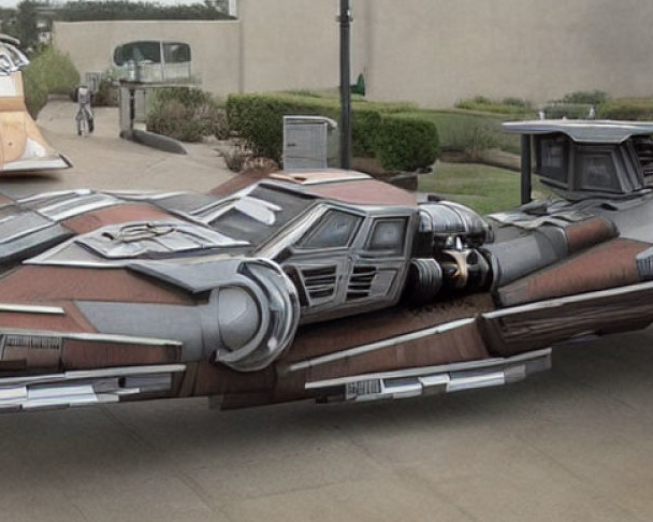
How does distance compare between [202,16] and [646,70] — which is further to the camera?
[202,16]

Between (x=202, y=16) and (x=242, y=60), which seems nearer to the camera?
(x=242, y=60)

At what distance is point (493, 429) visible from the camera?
8416mm

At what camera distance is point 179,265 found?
7.42 metres

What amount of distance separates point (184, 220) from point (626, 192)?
3651mm

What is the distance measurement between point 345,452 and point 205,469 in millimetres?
970

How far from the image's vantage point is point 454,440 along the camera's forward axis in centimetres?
817

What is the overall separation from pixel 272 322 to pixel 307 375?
639 mm

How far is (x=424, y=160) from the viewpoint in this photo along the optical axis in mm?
18697

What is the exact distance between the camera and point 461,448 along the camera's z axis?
803 centimetres

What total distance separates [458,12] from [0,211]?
90.7ft

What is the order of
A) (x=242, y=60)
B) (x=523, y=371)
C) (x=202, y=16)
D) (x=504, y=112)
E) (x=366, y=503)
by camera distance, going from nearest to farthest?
(x=366, y=503), (x=523, y=371), (x=504, y=112), (x=242, y=60), (x=202, y=16)

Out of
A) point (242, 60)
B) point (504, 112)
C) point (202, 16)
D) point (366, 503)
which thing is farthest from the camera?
point (202, 16)

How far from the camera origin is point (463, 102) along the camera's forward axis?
34428 mm

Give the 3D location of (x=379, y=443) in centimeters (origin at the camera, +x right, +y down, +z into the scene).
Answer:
(37, 126, 805)

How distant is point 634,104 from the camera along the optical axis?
67.0 ft

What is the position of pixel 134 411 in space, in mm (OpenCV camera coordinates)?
(-1405, 1104, 8505)

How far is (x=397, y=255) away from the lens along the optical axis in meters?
8.03

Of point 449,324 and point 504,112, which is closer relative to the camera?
point 449,324

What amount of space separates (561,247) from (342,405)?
2.06 metres

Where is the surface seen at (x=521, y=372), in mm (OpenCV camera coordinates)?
(1413, 804, 8432)

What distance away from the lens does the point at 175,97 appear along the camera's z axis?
26.6m

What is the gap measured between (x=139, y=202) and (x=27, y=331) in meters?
2.75
